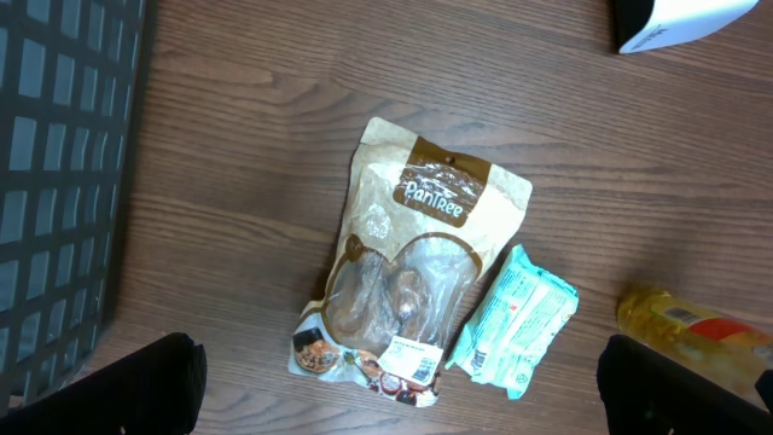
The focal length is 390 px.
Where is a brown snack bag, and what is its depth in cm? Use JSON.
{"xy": [436, 203], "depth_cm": 33.7}
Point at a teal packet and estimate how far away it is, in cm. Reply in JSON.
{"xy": [524, 312], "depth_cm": 33.9}
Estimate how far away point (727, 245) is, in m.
0.38
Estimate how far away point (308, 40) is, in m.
0.33
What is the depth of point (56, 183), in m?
0.22
